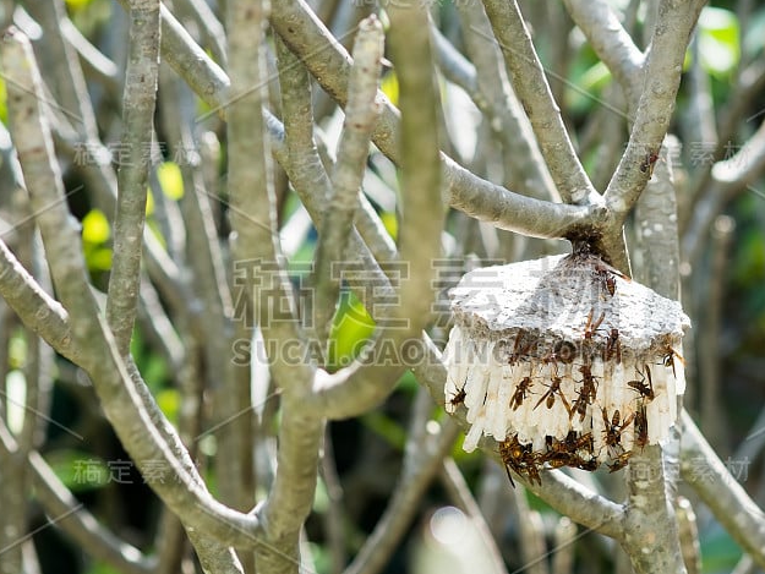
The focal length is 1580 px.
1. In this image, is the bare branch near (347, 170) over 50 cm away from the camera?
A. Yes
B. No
A
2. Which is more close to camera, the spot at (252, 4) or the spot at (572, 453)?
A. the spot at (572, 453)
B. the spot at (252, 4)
B
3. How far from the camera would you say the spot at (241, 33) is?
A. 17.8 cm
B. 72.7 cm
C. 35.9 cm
B
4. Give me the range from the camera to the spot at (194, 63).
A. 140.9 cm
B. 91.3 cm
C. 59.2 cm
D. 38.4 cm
B
